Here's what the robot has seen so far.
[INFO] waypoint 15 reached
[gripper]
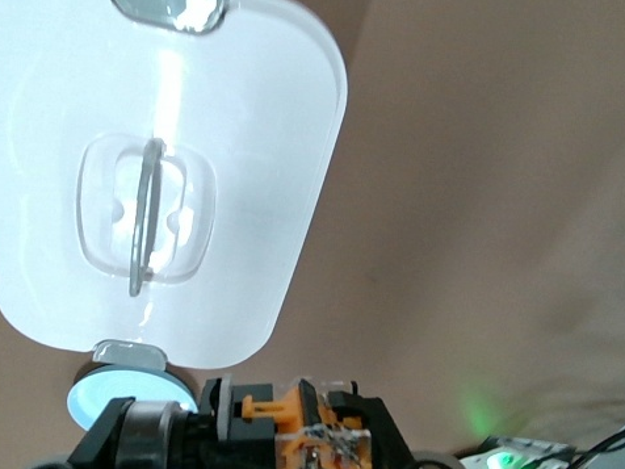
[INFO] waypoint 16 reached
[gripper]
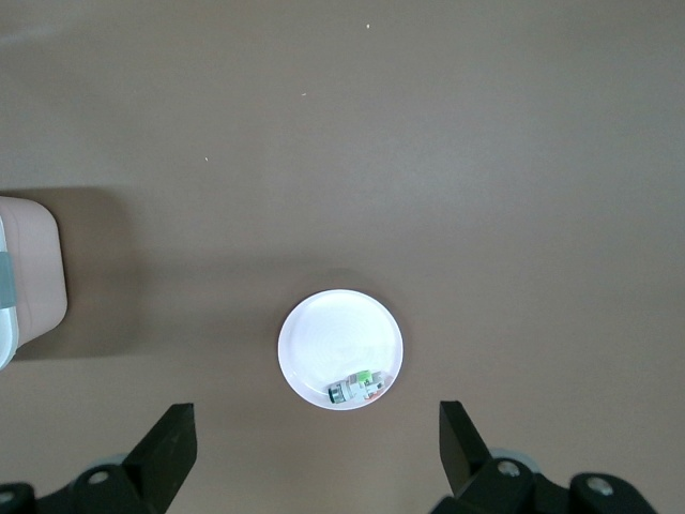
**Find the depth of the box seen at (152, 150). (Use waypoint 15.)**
33.4 cm

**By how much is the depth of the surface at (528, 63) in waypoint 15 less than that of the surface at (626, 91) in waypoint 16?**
9.8 cm

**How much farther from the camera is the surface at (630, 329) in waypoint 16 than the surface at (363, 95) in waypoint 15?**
13.4 cm

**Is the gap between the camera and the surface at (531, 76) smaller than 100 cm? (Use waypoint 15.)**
Yes

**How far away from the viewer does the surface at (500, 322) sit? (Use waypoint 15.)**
68.2 cm

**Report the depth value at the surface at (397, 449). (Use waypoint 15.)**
12.3 cm

